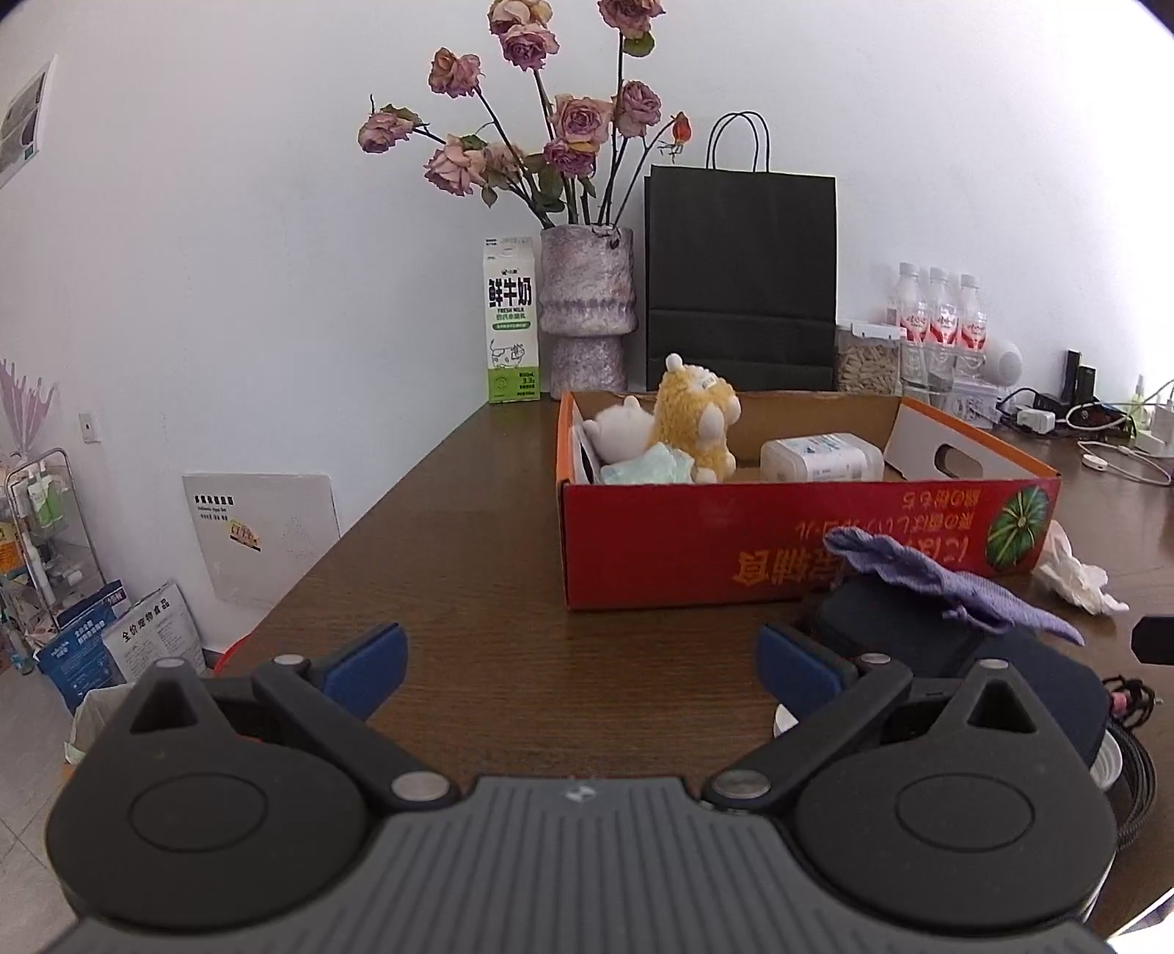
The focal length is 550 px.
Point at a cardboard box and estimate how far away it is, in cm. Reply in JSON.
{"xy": [960, 494], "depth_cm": 25.8}
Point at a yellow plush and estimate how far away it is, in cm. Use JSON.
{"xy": [698, 402], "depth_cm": 35.8}
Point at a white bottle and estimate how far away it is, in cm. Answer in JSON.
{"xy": [943, 316], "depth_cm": 69.1}
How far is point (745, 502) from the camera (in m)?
0.256
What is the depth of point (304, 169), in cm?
74.8
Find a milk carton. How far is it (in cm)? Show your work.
Position in the image: (511, 306)
Edge pixels: (486, 321), (536, 318)
Size in the image = sqrt((536 - 486)^2 + (321 - 318)^2) = 50 px
Physical size ≈ 7.0 cm
Distance = focal length * physical size / size in the image = 550 * 7.0 / 50 = 77.0 cm
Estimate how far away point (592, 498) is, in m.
0.256
